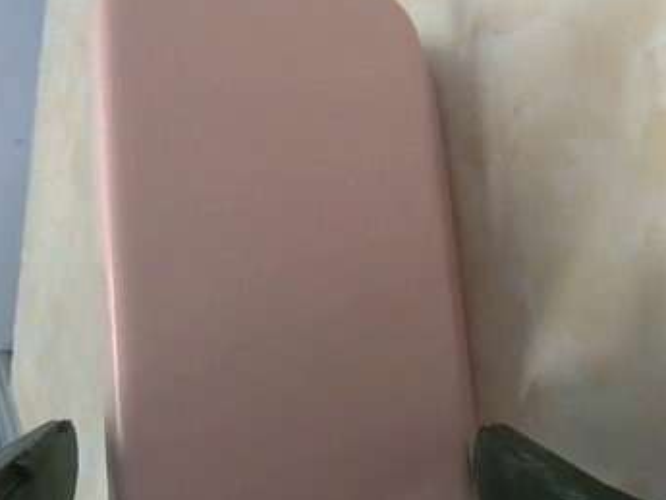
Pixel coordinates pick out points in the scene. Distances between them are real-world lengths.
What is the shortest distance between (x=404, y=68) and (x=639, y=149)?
51 millimetres

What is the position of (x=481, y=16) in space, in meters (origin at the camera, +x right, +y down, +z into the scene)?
(0.033, -0.052, 0.179)

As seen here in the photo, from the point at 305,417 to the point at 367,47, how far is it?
7.8cm

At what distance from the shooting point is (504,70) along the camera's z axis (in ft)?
0.563

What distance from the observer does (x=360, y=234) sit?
149 mm

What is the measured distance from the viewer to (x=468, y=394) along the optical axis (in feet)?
0.499

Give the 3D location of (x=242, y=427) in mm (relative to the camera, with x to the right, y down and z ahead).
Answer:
(-16, 31, 129)

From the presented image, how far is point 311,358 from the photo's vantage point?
138 millimetres

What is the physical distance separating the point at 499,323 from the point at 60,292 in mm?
414

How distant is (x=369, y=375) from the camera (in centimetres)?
14.2

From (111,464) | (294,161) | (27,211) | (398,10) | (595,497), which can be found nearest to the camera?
(595,497)

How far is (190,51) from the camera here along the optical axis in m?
0.144

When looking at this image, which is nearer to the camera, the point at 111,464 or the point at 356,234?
the point at 111,464

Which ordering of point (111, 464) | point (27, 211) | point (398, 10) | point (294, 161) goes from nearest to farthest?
point (111, 464), point (294, 161), point (398, 10), point (27, 211)

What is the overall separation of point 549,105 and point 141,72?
0.082 meters

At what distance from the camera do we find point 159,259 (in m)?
0.131

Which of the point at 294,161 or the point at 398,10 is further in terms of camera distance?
the point at 398,10

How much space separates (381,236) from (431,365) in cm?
2.7

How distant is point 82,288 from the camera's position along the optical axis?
46.5cm

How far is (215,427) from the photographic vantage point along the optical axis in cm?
12.7

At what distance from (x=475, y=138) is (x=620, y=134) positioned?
0.039 metres

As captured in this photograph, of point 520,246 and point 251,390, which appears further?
point 520,246

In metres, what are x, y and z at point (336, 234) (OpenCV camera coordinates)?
(0.001, -0.003, 0.146)
